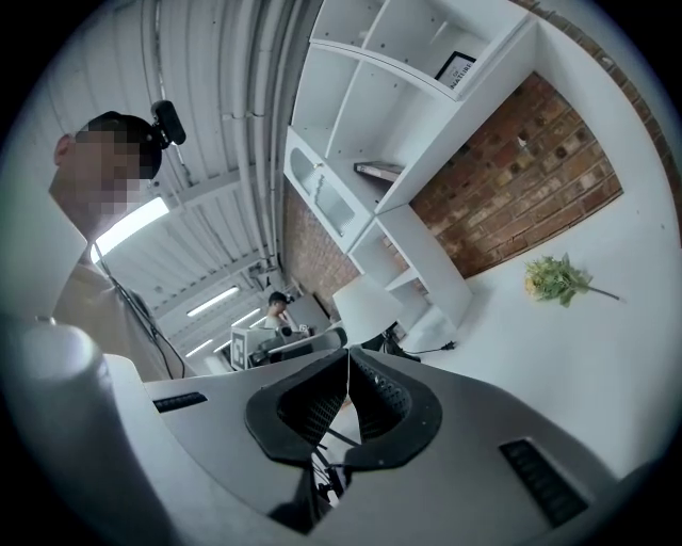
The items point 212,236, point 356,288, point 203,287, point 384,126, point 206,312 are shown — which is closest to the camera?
point 356,288

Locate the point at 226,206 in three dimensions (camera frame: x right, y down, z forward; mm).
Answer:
(-1593, -866, 1757)

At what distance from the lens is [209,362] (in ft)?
11.13

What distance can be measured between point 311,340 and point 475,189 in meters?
0.72

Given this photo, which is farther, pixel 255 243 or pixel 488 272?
pixel 255 243

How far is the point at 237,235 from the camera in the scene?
2.35 m

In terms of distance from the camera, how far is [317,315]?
2.59 meters

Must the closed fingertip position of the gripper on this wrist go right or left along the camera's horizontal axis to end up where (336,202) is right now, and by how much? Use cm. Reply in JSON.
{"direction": "left", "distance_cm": 4.0}

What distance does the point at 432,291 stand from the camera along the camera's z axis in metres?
0.51

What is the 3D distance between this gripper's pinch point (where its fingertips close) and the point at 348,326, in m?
0.39

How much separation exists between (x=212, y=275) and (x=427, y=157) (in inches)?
146.09

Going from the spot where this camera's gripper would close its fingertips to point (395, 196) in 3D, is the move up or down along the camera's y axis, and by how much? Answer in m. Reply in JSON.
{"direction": "up", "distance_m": 0.301}

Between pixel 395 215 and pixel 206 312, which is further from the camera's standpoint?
pixel 206 312

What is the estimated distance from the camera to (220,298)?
8.933 ft

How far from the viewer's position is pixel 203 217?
63.53 inches

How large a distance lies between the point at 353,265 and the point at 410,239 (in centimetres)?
86.1

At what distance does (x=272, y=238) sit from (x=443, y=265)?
8.050 ft

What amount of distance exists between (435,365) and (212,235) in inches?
113.06

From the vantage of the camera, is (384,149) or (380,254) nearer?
(384,149)

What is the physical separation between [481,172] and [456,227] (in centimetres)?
24.9

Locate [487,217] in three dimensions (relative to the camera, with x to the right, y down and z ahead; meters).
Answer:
(0.541, -0.211, 0.485)

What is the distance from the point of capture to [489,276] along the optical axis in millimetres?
513

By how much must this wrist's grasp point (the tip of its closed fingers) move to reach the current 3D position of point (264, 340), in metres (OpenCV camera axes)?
(-0.120, 0.054, 0.116)

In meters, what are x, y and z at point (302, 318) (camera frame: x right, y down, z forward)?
(-0.719, 0.751, 2.487)

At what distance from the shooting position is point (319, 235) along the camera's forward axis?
1.62 m

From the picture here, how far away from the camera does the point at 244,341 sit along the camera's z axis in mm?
199

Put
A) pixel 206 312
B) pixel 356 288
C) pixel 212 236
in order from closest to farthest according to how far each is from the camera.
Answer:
pixel 356 288, pixel 212 236, pixel 206 312
